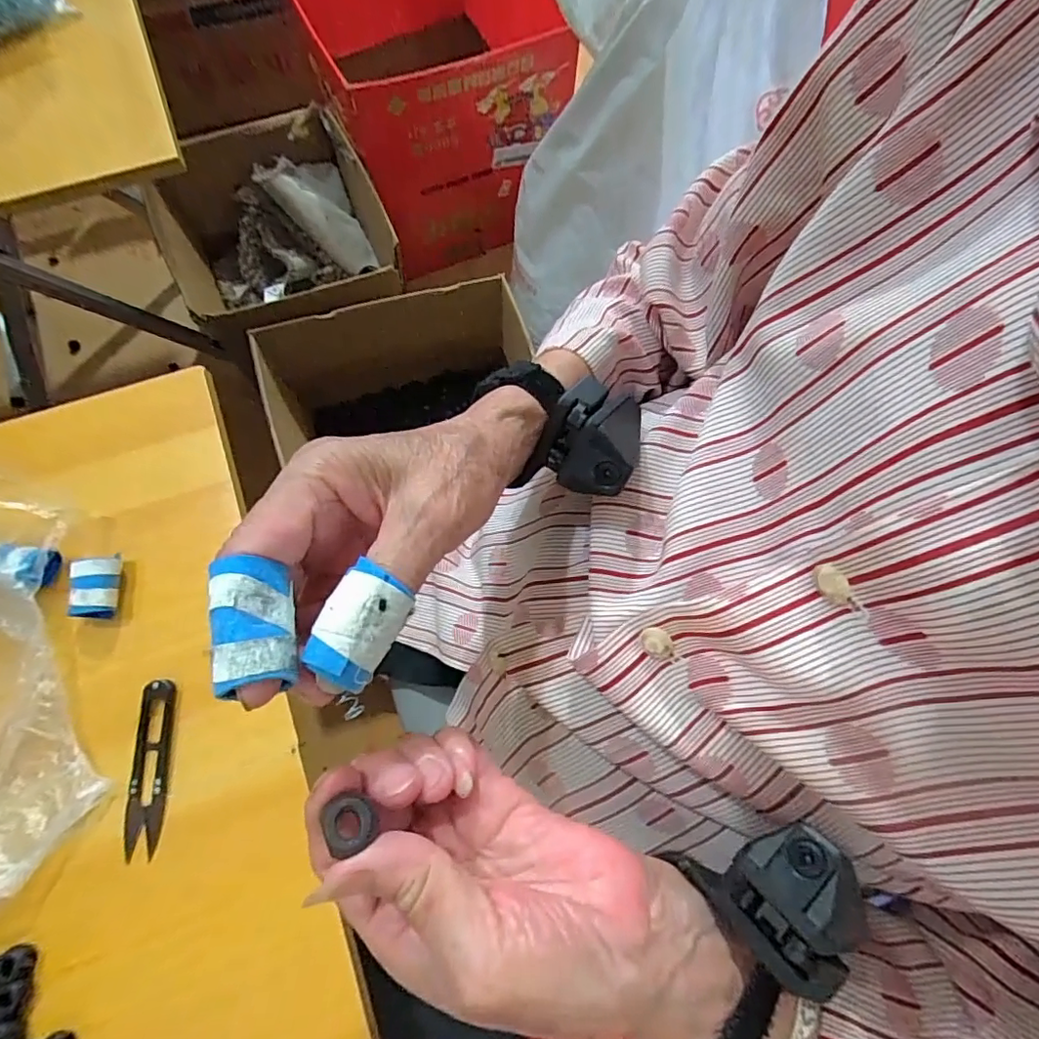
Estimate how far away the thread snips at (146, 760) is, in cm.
34.5
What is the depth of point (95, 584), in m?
0.356
